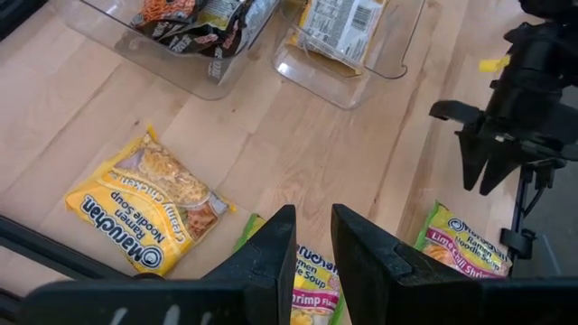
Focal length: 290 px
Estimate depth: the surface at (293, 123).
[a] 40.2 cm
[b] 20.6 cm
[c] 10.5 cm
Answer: [a] 40.2 cm
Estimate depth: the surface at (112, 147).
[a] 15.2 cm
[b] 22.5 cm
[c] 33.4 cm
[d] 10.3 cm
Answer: [c] 33.4 cm
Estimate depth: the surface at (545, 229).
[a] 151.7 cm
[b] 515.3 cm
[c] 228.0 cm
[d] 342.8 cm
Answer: [a] 151.7 cm
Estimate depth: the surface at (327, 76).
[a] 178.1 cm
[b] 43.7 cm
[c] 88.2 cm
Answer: [b] 43.7 cm
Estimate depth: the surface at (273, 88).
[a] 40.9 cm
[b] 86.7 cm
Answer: [a] 40.9 cm
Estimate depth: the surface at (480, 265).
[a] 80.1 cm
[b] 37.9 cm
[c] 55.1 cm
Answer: [b] 37.9 cm
